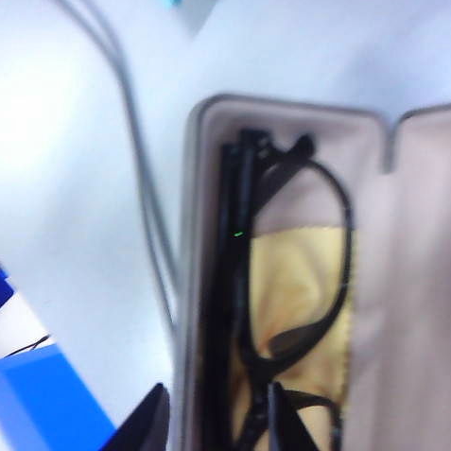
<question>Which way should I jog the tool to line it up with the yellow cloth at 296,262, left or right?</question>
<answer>right</answer>
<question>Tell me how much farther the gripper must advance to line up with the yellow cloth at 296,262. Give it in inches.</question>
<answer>approximately 2.3 inches</answer>
